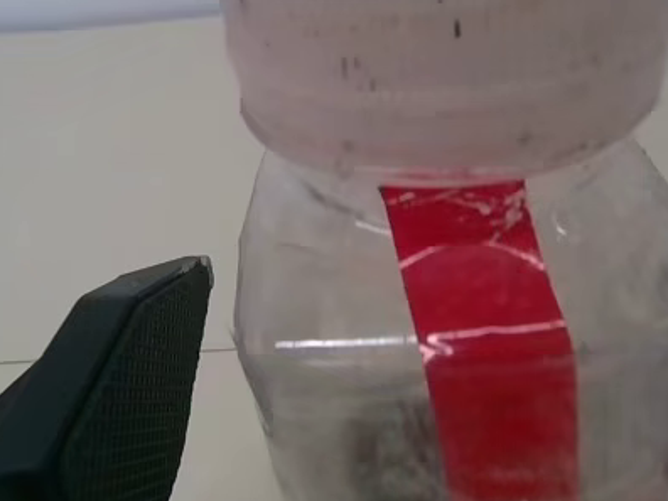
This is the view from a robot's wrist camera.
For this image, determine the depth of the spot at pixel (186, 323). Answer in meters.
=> 0.091 meters
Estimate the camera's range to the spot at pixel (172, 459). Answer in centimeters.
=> 8.4 centimeters
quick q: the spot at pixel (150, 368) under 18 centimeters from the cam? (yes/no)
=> yes
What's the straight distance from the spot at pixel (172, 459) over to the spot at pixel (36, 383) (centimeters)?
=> 2.3 centimeters
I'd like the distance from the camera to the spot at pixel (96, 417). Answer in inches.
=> 2.6 inches
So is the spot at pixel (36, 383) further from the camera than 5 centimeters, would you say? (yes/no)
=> yes
